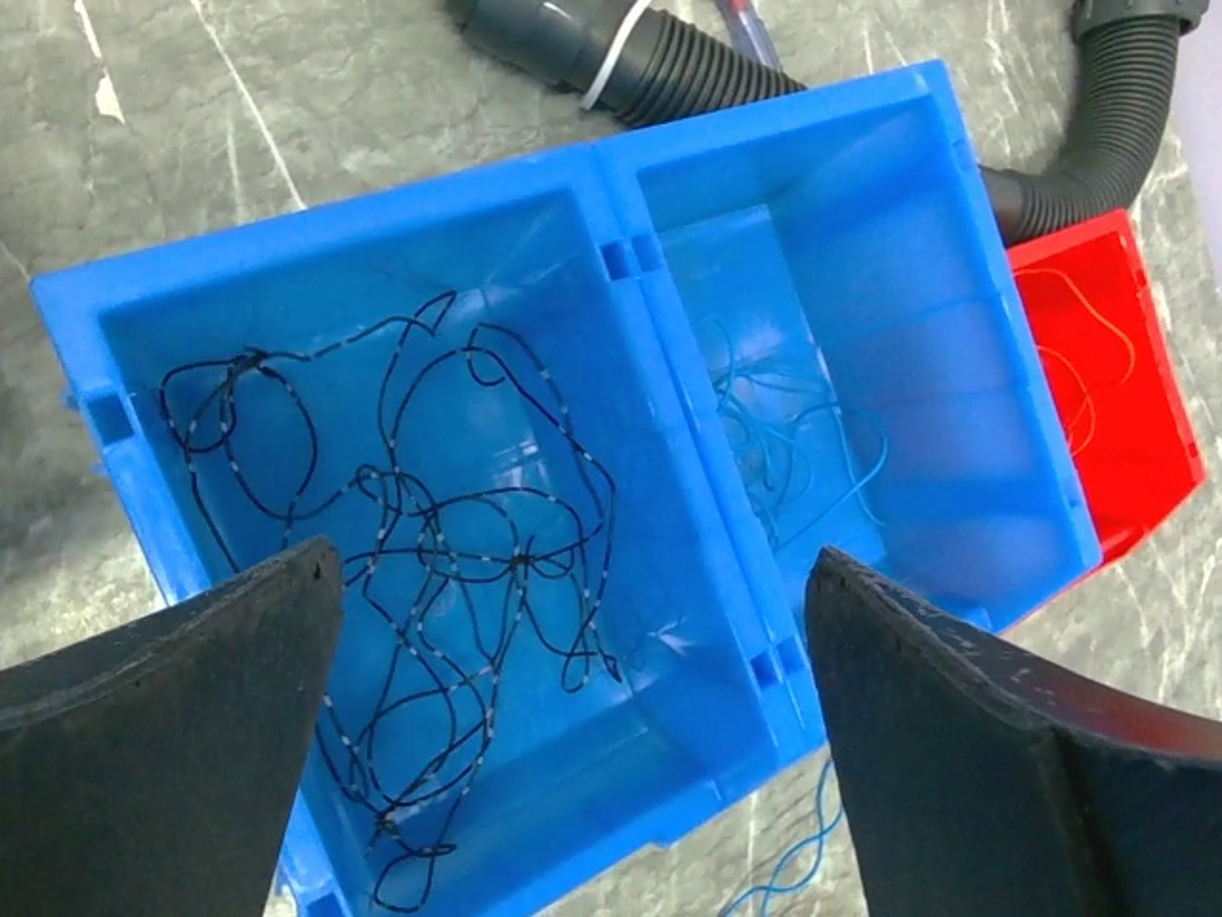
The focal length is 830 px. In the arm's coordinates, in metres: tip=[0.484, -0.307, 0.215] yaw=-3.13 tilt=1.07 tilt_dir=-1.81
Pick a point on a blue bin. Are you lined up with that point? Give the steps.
Blue bin: at (493, 354)
Spot straight below the gripper: (395, 564)
Gap right in the picture ≈ 0.032 m
Gap up in the picture ≈ 0.084 m
Picture right, in the arm's axes = (cos(yaw), sin(yaw)) = (cos(-3.13), sin(-3.13)) = (-1.000, -0.012)
Picture up, in the arm's axes = (-sin(yaw), cos(yaw)) = (0.012, -1.000)
Move = gap right × picture right + gap up × picture up = 0.032 × (-1.000, -0.012) + 0.084 × (0.012, -1.000) = (-0.031, -0.084) m
Goal = tip + move = (0.484, -0.307) + (-0.031, -0.084) = (0.453, -0.391) m
Distance to move = √((-0.031)² + (-0.084)²) = 0.090 m
Lined up (within 0.02 m)? 0.090 ≥ 0.02, so no
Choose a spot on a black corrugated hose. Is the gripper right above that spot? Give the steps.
Black corrugated hose: at (678, 77)
Spot straight below the gripper: (395, 564)
Gap right in the picture ≈ 0.096 m
Gap up in the picture ≈ 0.199 m
Picture right, in the arm's axes = (cos(yaw), sin(yaw)) = (cos(-3.13), sin(-3.13)) = (-1.000, -0.012)
Picture up, in the arm's axes = (-sin(yaw), cos(yaw)) = (0.012, -1.000)
Move = gap right × picture right + gap up × picture up = 0.096 × (-1.000, -0.012) + 0.199 × (0.012, -1.000) = (-0.094, -0.200) m
Goal = tip + move = (0.484, -0.307) + (-0.094, -0.200) = (0.390, -0.507) m
Distance to move = √((-0.094)² + (-0.200)²) = 0.221 m
Lined up (within 0.02 m)? 0.221 ≥ 0.02, so no
